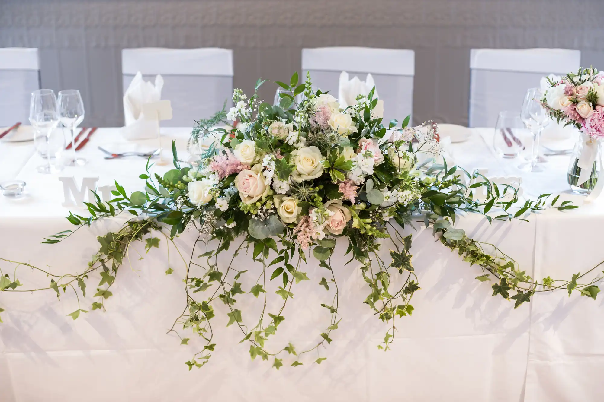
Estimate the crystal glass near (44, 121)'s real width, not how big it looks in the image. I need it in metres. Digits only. 0.07
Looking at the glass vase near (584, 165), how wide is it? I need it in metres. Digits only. 0.07
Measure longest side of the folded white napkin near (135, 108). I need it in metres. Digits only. 0.18
